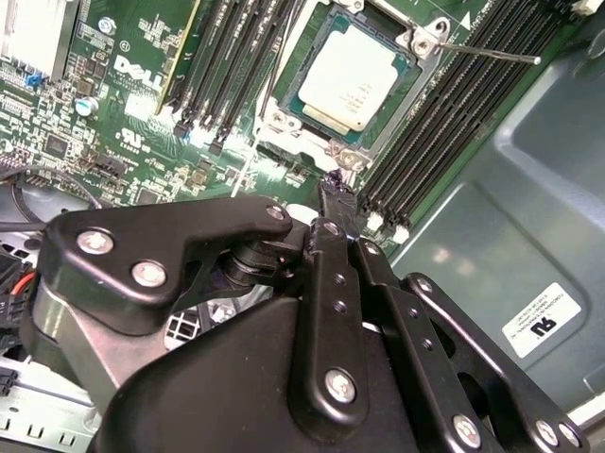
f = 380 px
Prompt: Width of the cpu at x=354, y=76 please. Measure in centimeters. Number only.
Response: 4.3

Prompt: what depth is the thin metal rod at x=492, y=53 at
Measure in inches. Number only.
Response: 5.9

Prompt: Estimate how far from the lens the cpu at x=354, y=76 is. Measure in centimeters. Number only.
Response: 19.5

